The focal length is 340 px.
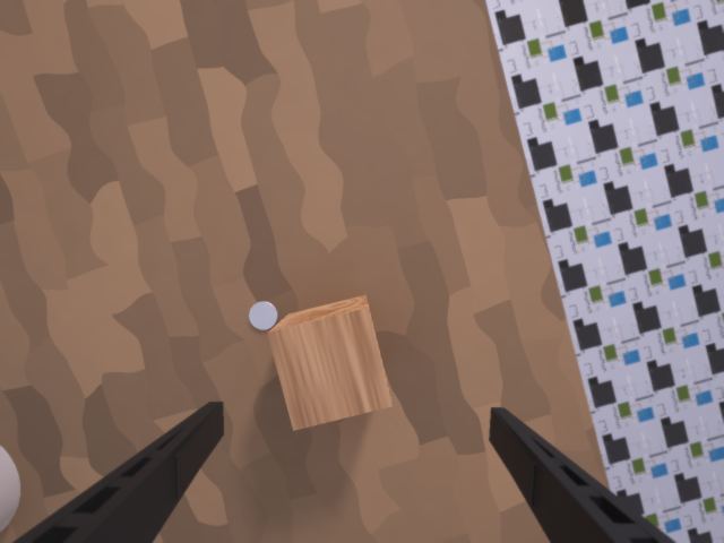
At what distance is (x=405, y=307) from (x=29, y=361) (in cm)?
27.3

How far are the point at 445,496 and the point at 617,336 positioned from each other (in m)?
1.17

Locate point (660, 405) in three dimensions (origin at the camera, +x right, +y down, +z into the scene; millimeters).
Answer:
(1003, 451, 1137)

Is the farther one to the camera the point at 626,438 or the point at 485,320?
the point at 626,438

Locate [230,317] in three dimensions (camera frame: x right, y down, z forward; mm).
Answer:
(-95, 33, 243)

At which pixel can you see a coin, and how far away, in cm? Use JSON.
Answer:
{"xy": [263, 316], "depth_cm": 24.1}

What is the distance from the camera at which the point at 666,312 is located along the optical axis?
112.0cm

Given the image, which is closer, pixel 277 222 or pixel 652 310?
pixel 277 222

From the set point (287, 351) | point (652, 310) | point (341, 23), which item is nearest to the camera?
point (287, 351)

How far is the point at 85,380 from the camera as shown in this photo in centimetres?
24.4

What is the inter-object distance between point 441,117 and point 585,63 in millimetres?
1196

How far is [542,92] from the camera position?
1077 mm

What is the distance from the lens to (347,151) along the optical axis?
0.779 feet

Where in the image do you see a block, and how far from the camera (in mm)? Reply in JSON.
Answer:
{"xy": [329, 363], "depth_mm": 187}

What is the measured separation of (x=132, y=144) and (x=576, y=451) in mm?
389

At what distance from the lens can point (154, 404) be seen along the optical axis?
0.25m

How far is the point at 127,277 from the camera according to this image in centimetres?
24.1

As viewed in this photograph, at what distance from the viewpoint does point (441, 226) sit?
24.1cm

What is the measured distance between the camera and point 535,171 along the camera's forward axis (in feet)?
3.58
